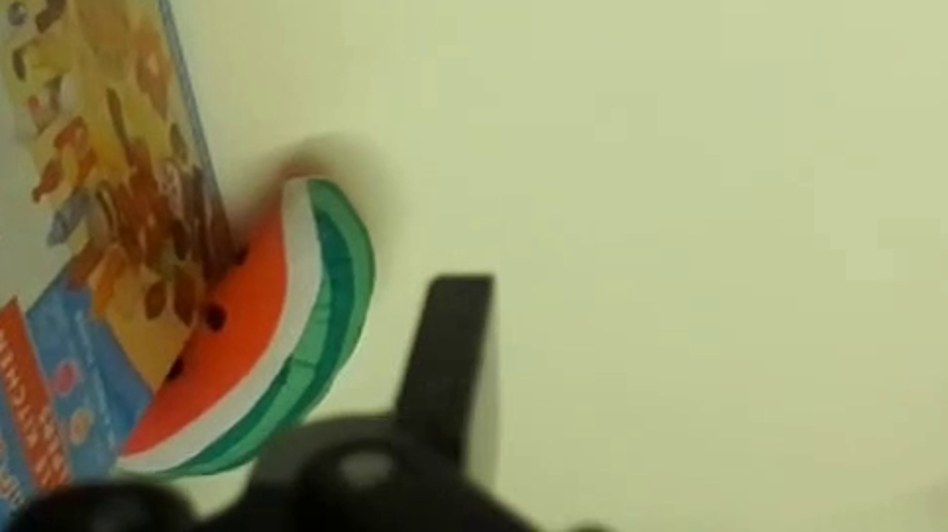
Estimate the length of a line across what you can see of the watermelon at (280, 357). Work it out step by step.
Real span ≈ 4.6 cm
Edges: (206, 313), (329, 386)
Span in the image = √((329 - 206)² + (386 - 313)²) = 143 px
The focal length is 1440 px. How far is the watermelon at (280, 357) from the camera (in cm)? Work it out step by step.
Depth = focal length × real span / span in the image = 1440 × 4.6 / 143 = 46.3 cm
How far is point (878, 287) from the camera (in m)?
0.467
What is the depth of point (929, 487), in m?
0.505
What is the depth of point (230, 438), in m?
0.467
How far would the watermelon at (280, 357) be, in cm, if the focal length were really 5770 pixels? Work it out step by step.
Depth = focal length × real span / span in the image = 5770 × 4.6 / 143 = 185.6 cm
